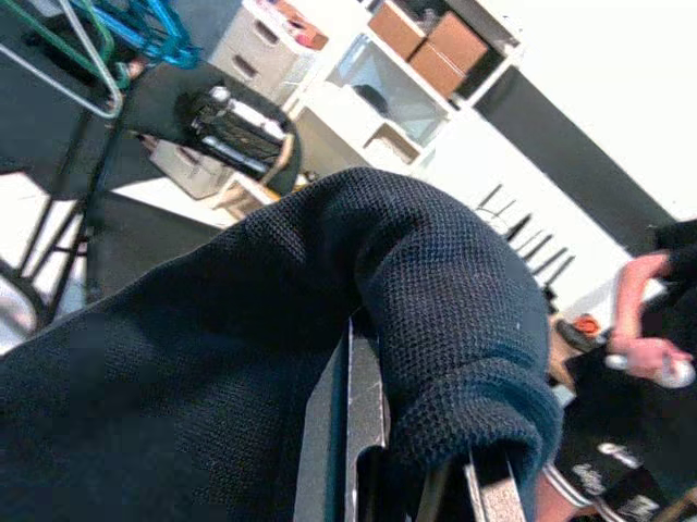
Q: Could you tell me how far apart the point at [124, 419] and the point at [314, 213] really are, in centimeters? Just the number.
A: 7.4
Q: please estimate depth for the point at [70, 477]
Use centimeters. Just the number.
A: 11.4
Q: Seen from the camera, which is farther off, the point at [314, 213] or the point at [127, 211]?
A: point at [127, 211]
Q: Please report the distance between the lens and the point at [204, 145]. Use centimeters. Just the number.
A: 91.5
